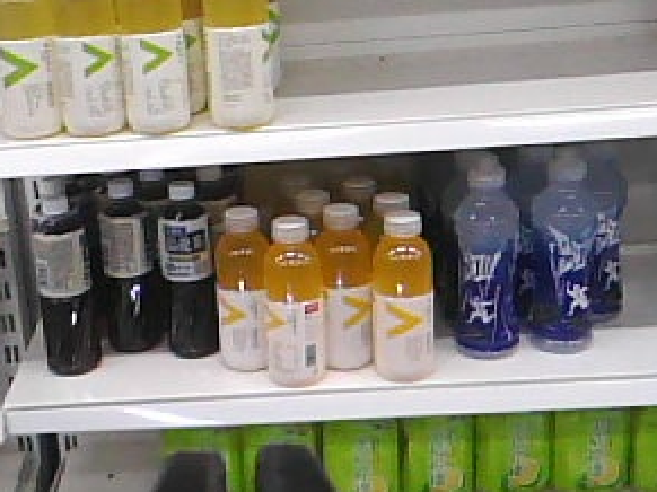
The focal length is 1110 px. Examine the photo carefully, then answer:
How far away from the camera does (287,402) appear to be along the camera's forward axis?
1.22 metres

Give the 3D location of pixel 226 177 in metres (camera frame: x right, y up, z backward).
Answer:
(-0.119, 0.081, -1.302)

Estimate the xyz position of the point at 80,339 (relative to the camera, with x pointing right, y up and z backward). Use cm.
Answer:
(-28.9, -11.0, -127.9)

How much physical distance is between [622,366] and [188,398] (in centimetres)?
47.9

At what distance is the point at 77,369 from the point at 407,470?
43.9 centimetres

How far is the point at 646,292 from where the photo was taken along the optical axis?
4.698 ft

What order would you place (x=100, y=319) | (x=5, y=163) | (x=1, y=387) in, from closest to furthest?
(x=5, y=163) < (x=100, y=319) < (x=1, y=387)

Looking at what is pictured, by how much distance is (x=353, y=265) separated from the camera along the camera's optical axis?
3.981ft

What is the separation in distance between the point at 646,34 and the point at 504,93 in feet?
1.02

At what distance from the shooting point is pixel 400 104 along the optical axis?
1.19 m

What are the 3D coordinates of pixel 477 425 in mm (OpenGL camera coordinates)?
(183, -224, -1409)

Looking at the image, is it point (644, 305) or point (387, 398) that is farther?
point (644, 305)

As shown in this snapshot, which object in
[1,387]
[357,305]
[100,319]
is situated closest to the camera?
[357,305]

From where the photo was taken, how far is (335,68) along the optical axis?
1.36 meters

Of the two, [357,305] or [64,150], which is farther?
[357,305]

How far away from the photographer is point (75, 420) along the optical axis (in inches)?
48.18

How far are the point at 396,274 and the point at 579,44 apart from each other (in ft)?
1.39

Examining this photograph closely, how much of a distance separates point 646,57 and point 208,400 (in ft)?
2.08

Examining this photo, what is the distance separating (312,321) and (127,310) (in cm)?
23.4

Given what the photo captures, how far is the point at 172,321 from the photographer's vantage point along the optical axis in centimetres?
129.2

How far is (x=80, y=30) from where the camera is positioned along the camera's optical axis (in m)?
1.08

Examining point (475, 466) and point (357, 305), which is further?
point (475, 466)

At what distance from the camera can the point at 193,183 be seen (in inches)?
49.68
